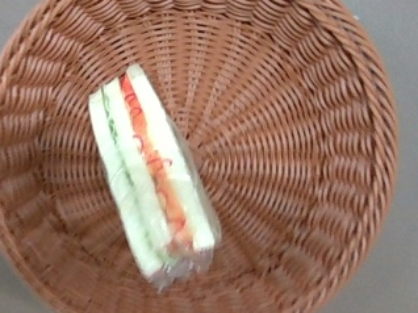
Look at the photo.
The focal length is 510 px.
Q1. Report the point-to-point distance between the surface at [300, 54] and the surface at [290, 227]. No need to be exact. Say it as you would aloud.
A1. Thirteen centimetres

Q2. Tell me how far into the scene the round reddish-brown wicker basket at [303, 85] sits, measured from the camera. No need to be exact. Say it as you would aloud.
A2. Forty centimetres

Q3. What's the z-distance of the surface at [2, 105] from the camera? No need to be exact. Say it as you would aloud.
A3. Thirty-four centimetres

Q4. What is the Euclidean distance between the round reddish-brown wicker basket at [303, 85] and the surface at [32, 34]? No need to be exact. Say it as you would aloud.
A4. Twenty centimetres

